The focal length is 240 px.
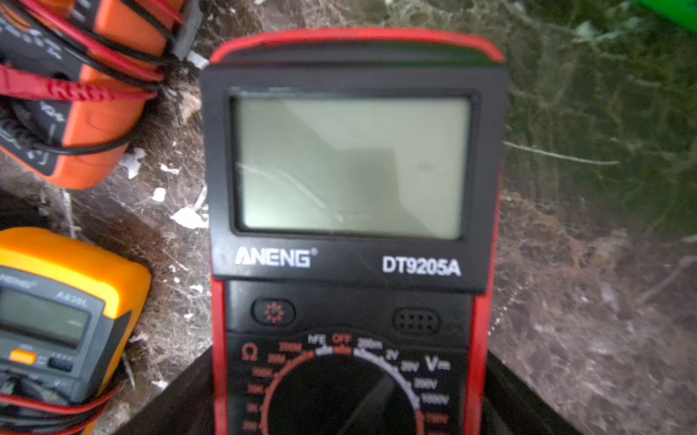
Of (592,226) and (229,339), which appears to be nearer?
(229,339)

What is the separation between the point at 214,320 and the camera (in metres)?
0.062

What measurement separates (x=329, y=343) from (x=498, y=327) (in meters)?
0.122

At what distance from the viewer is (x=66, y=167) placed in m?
0.113

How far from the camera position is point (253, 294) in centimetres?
6.1

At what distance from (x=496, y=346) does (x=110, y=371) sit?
23.3 cm

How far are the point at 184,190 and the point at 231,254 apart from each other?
0.370 ft

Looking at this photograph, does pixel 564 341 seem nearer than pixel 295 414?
No

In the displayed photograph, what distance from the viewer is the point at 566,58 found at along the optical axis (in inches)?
4.58

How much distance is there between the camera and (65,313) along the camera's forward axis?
124 mm

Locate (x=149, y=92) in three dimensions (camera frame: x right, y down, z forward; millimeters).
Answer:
(-97, -58, 120)

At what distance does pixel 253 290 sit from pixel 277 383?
23 millimetres

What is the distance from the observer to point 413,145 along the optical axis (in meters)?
0.056

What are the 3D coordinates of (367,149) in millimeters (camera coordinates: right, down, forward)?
(5, -15, 57)

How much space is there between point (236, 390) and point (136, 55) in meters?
0.132

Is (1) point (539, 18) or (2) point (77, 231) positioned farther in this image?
(2) point (77, 231)

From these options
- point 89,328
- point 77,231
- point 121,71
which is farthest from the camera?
point 77,231

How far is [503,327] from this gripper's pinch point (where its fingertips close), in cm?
9.8

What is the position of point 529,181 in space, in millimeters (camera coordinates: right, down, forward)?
(95, -18, 125)

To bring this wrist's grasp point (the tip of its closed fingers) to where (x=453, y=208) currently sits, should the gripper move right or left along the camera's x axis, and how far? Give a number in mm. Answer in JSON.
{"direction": "right", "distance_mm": 25}

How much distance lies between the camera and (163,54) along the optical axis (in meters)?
0.123

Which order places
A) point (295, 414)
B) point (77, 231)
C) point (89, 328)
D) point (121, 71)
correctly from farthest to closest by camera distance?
1. point (77, 231)
2. point (89, 328)
3. point (121, 71)
4. point (295, 414)

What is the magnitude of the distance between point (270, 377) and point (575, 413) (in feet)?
0.598

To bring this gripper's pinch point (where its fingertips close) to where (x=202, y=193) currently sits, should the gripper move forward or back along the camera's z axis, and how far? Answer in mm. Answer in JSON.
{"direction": "forward", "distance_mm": 50}

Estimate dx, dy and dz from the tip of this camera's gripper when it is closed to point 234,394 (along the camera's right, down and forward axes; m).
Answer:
(-0.029, -0.008, -0.033)

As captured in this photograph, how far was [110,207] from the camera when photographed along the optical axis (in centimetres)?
15.3

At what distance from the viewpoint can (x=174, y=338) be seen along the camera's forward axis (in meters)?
0.161
